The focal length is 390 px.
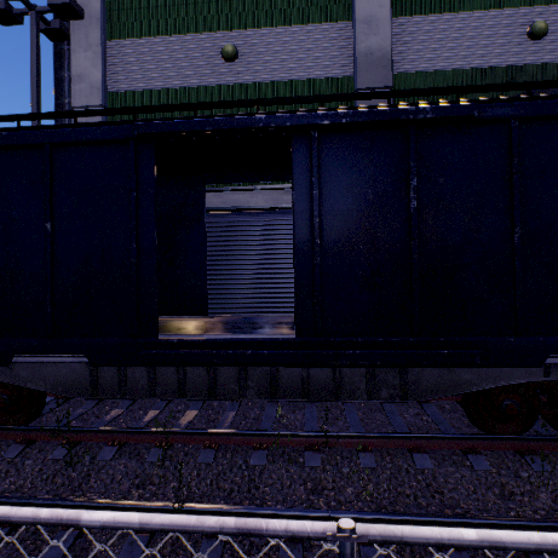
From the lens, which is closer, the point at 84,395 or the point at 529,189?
the point at 529,189

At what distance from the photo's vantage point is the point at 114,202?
223 inches

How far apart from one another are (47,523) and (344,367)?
4686 millimetres

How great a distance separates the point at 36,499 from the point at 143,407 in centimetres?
359

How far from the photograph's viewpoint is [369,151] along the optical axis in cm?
540

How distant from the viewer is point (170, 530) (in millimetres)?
1049

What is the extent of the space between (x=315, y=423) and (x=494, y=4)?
1144cm

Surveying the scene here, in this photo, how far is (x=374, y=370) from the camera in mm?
5583

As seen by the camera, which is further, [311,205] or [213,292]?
[213,292]

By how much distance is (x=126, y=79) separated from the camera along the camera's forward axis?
10839 mm

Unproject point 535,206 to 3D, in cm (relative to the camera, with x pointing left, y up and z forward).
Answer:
(-344, 99, 527)

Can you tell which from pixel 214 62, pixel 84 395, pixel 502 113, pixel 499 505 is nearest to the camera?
pixel 499 505

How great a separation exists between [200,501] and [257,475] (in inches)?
33.7

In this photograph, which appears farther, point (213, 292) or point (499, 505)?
point (213, 292)

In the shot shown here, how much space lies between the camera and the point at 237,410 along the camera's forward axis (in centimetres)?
759

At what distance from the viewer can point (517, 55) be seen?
33.2 ft

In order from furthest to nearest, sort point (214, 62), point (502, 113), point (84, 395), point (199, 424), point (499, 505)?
point (214, 62)
point (199, 424)
point (84, 395)
point (502, 113)
point (499, 505)

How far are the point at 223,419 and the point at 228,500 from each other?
236cm

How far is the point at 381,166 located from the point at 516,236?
6.59 feet

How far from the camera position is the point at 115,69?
10852mm

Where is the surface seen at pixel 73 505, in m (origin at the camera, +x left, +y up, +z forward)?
(2.22, -2.43, 4.19)

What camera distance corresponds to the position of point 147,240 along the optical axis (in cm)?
565

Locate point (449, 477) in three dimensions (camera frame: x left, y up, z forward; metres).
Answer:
(-2.22, -2.57, 5.19)
